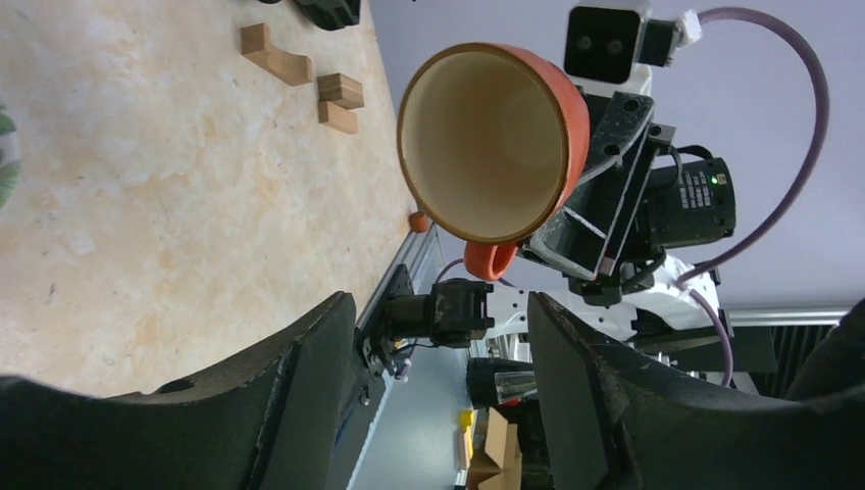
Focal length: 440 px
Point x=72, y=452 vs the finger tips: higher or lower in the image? lower
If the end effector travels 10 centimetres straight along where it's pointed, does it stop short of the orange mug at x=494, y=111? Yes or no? no
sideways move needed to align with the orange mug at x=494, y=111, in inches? right: 0.7 inches
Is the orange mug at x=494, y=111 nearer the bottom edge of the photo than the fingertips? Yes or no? no
